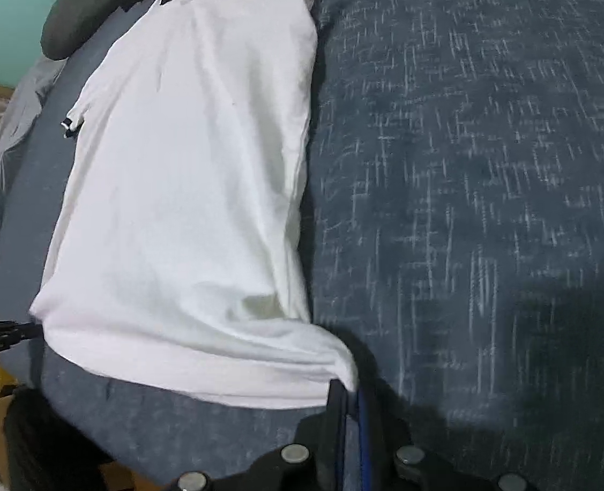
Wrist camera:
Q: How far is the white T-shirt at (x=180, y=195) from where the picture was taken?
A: around 0.224 m
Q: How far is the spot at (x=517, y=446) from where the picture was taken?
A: around 0.081 m
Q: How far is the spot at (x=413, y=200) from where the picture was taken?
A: around 0.134 m
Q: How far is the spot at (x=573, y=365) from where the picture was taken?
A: around 0.080 m
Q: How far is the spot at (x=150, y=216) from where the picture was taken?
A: around 0.239 m
